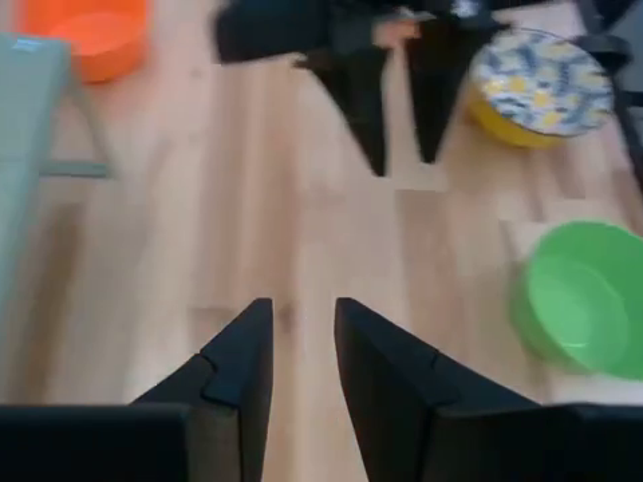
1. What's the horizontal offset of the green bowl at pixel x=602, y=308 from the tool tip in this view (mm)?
258 mm to the right.
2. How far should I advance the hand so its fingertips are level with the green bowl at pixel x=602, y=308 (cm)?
21.1 cm.
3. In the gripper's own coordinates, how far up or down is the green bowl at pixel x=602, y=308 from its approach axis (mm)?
110 mm down.
